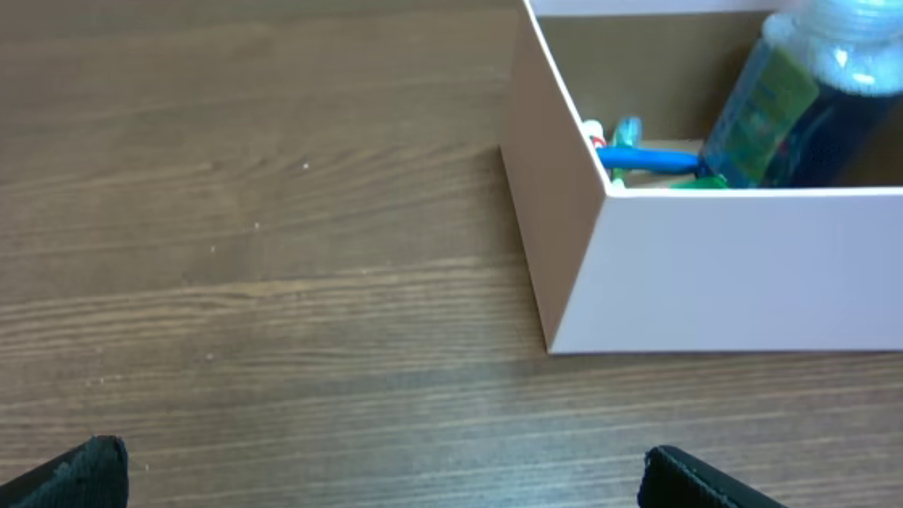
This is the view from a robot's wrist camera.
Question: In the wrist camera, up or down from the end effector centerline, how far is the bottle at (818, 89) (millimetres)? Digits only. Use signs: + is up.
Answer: 44

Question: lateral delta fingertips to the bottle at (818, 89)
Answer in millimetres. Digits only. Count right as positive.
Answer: 211

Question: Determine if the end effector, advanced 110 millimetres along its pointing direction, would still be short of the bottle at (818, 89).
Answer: Yes.

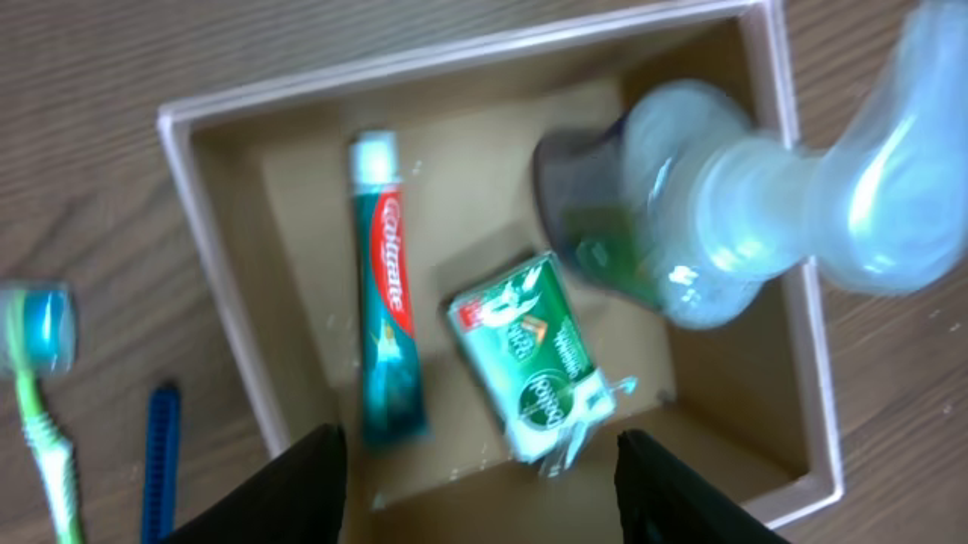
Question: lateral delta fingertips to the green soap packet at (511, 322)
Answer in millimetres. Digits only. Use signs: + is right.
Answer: 12

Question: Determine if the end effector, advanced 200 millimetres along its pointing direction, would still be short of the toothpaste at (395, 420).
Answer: No.

